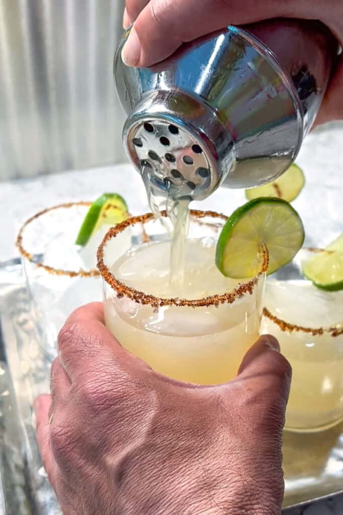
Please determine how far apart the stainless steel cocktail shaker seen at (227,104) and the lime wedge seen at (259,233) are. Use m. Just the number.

0.08

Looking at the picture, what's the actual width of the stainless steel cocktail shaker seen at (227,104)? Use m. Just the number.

0.07

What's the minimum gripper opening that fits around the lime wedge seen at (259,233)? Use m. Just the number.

0.05

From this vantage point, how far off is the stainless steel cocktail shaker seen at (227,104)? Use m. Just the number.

0.42

